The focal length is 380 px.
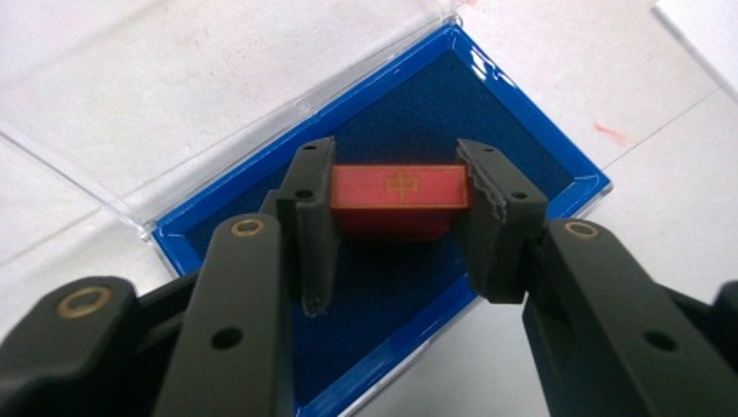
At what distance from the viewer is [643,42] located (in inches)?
6.33

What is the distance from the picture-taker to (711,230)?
0.460 feet

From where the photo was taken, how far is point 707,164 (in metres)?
0.147

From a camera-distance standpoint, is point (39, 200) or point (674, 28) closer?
point (39, 200)

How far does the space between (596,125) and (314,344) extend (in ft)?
0.447

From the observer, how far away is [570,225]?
80mm

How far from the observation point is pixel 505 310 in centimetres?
13.3

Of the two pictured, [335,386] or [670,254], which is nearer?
[335,386]

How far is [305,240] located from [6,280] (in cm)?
12.8

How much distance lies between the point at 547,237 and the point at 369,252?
0.058 m

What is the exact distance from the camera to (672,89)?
0.155 metres

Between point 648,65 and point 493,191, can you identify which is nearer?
point 493,191

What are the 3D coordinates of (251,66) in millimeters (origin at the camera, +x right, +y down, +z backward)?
(-49, -59, -157)

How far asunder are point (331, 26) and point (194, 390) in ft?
0.503

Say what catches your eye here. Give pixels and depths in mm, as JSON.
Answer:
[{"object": "blue case", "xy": [523, 148], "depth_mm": 132}, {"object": "small red block", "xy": [395, 197], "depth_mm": 98}]

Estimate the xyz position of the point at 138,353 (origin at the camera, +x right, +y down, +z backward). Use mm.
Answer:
(-38, 24, -62)

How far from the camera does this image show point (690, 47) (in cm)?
16.0

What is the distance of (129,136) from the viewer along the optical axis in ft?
0.487
